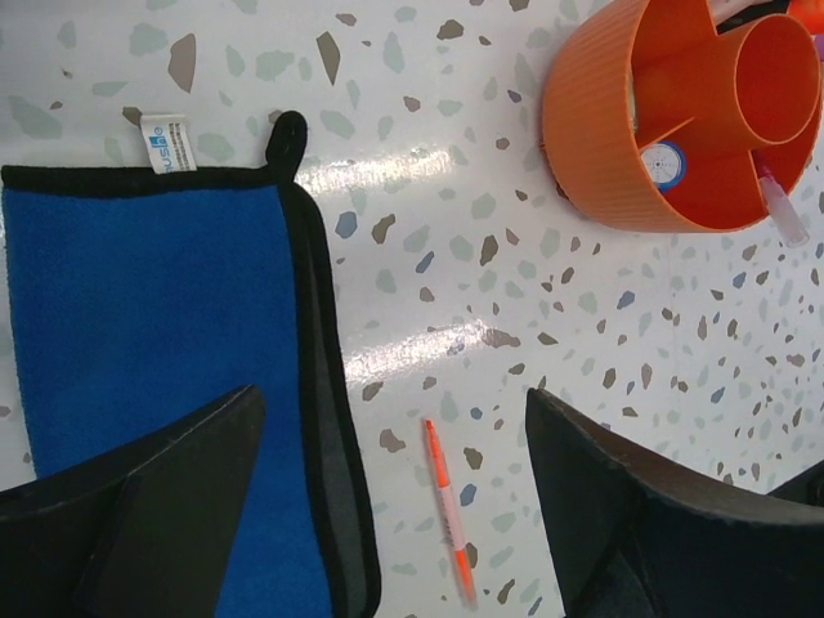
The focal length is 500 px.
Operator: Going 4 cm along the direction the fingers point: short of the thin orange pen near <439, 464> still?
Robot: Yes
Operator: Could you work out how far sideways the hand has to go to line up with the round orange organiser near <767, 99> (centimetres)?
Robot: right by 20.4
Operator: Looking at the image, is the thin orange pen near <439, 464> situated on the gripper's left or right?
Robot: right
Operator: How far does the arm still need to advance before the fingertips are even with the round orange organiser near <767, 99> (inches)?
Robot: 7.5
